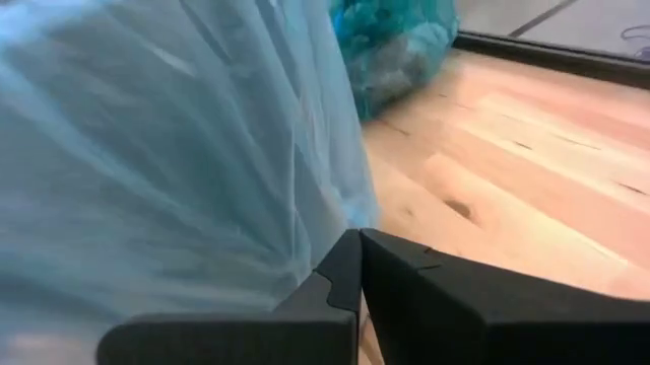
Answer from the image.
real distance pixel x=473, y=144 to pixel x=619, y=236 (cm) ... 14.4
depth at pixel x=634, y=67 (cm) ... 32.3
distance pixel x=570, y=175 to pixel x=432, y=184 (cm) ... 11.1
distance pixel x=387, y=294 to pixel x=634, y=67 (cm) ... 41.5
pixel x=473, y=144 farther than pixel x=619, y=236 by (cm) ... 11.1
farther item, pixel x=387, y=294 vs pixel x=497, y=140 ... pixel x=497, y=140
